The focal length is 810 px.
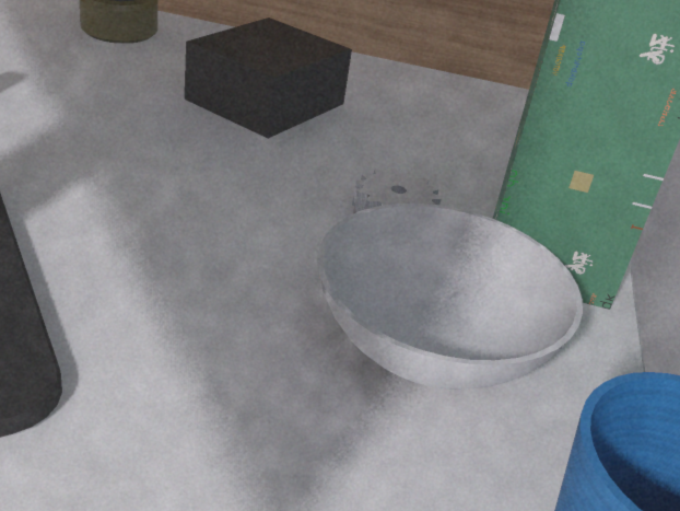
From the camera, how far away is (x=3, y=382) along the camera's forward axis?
0.36m

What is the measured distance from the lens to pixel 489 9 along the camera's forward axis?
2.948 feet

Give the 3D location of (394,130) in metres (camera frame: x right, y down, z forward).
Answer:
(0.044, -0.100, 0.647)

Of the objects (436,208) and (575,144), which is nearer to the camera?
(575,144)

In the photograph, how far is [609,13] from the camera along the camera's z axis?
1.294ft

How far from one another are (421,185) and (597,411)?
0.30 meters

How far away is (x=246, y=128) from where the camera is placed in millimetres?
614

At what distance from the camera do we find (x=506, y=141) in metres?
0.66

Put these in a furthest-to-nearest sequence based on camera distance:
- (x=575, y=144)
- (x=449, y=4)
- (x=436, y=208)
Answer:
(x=449, y=4), (x=436, y=208), (x=575, y=144)

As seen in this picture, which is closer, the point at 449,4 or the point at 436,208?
the point at 436,208

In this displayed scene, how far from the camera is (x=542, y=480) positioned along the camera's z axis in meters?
0.37

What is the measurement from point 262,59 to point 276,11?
15.04 inches

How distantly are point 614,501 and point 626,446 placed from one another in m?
0.06

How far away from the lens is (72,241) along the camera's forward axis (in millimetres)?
465

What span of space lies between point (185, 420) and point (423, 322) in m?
0.14

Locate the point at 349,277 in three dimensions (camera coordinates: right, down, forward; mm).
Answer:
(5, 12, 438)

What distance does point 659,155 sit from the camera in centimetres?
42.5
